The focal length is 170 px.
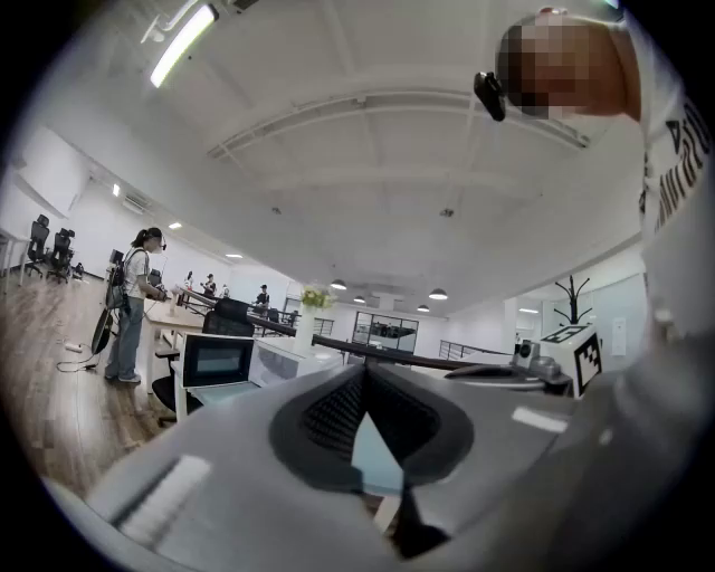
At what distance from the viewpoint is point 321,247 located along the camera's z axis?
4656 millimetres

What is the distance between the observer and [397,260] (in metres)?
4.521

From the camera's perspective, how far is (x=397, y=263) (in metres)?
4.609

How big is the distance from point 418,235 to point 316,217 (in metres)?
2.296

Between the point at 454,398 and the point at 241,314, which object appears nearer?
the point at 454,398

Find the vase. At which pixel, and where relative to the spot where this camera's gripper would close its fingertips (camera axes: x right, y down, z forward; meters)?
(303, 325), offset (-0.308, 0.166, 0.745)

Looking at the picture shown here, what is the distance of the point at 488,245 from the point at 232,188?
17.640ft

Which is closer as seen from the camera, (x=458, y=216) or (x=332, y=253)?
(x=458, y=216)

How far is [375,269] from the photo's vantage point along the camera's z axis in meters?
5.191

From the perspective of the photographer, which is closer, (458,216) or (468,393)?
(468,393)

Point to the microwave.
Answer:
[283, 360]

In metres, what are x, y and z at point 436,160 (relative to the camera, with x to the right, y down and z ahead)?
(1.107, -1.810, 2.015)

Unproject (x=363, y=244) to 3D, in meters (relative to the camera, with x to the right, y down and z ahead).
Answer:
(0.088, -1.015, 4.182)

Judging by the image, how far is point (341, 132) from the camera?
1918mm

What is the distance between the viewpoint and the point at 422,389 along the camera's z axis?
0.241 ft

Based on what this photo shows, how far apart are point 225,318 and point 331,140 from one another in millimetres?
2678

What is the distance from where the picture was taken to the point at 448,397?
0.213 ft

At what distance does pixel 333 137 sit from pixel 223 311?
103.51 inches

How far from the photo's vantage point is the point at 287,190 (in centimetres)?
300.9
